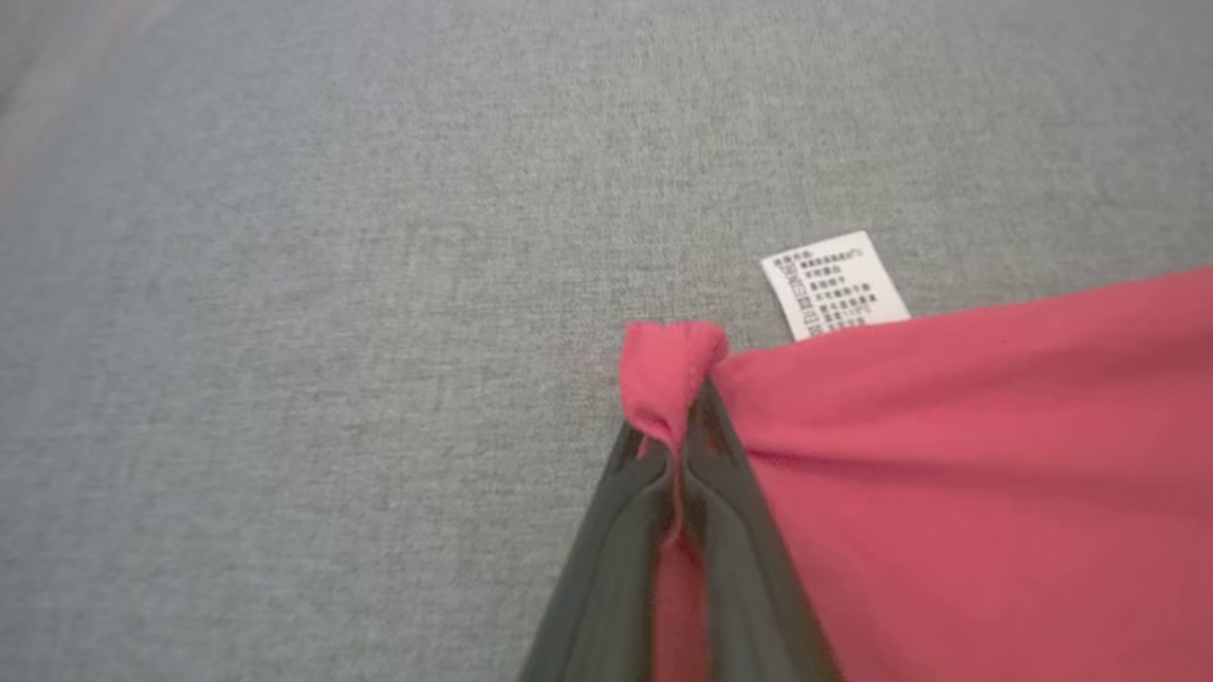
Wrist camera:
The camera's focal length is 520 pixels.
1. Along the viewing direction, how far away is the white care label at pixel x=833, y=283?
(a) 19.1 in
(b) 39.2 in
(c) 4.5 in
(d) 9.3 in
(c)
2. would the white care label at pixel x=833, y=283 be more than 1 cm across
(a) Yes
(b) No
(a)
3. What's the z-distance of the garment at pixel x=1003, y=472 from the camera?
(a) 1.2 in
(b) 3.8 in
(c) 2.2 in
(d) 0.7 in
(b)
